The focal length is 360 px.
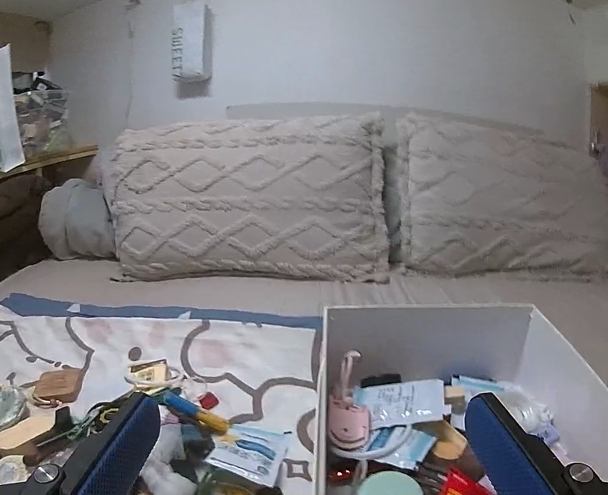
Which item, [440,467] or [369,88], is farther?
[369,88]

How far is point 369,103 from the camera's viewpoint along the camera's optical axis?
1.15 m

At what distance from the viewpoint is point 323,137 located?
0.79m

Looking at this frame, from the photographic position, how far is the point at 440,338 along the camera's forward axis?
1.273ft

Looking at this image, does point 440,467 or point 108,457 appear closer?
point 108,457

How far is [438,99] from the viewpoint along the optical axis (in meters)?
1.12

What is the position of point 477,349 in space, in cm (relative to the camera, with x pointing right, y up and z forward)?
(21.1, -11.9, 38.7)

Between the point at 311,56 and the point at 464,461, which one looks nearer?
the point at 464,461

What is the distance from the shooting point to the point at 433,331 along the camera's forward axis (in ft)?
1.27

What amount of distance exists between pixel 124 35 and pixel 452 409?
1531 mm

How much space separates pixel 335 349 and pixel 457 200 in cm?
52.0

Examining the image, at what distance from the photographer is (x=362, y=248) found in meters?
0.79

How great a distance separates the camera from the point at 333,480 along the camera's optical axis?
0.907ft

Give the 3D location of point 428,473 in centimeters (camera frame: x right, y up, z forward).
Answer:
(9.9, -17.7, 23.1)

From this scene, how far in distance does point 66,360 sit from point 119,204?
0.44 metres

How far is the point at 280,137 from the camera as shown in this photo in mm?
794

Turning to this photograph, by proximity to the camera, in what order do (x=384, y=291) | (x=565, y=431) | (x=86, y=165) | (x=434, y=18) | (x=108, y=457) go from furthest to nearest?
(x=86, y=165)
(x=434, y=18)
(x=384, y=291)
(x=565, y=431)
(x=108, y=457)

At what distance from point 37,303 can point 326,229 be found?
0.65 m

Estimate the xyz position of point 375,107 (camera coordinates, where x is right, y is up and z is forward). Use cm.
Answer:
(23.7, 48.0, 114.5)

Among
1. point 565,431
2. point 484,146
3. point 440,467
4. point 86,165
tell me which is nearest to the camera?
point 440,467

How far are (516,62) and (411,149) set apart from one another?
0.75 metres

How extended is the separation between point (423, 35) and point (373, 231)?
2.609 feet

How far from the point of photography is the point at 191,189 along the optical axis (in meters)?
0.78
